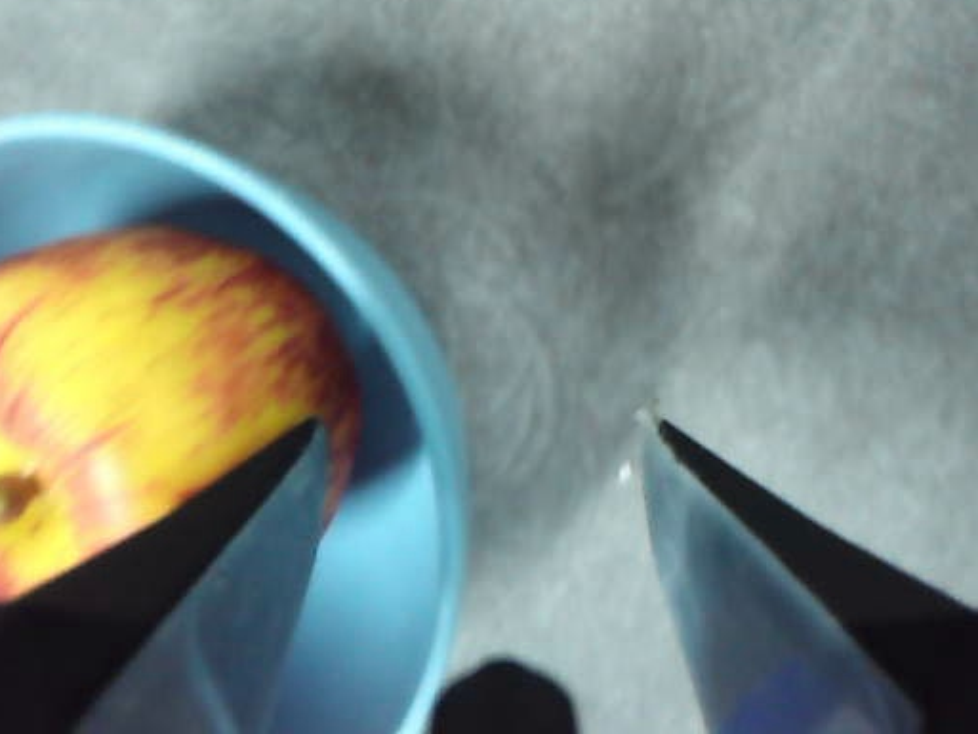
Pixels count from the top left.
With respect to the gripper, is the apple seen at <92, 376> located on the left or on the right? left
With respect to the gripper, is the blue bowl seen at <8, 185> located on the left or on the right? left
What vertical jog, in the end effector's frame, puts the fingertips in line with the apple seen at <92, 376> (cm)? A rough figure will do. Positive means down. -2
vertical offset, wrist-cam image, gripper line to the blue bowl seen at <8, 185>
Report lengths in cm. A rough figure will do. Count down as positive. -4
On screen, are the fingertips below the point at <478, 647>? no
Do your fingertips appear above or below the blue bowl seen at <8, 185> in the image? below
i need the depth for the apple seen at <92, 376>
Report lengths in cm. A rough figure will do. 12
